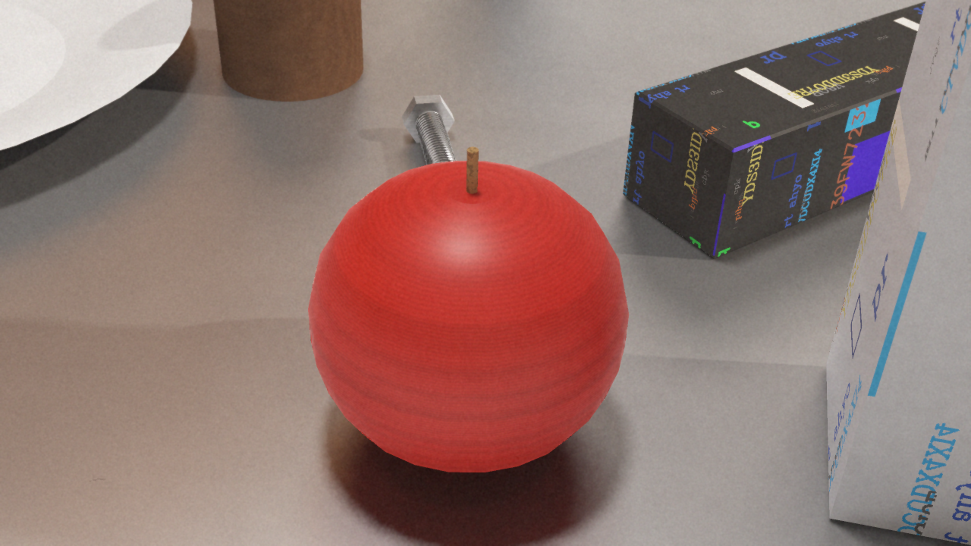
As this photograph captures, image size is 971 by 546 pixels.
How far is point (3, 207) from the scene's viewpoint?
35.6 centimetres

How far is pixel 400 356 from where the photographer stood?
0.229 metres

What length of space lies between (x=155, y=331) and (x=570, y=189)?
0.143 metres

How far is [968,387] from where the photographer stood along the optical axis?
0.753ft

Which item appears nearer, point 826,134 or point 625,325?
point 625,325

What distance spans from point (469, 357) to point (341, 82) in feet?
0.732

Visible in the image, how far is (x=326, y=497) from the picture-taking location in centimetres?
26.1

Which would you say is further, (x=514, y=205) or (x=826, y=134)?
(x=826, y=134)

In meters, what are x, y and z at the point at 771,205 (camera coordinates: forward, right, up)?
(0.346, 0.089, 0.021)

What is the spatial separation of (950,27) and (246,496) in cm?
18.1

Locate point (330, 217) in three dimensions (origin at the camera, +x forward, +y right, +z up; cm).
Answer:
(35.7, -4.9, 1.8)

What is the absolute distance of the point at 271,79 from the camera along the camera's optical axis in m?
0.414

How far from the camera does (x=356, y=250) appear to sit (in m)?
0.239

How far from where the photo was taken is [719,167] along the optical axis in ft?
1.075

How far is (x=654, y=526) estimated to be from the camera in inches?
10.12

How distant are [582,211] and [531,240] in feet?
0.077

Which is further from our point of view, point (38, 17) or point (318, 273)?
point (38, 17)
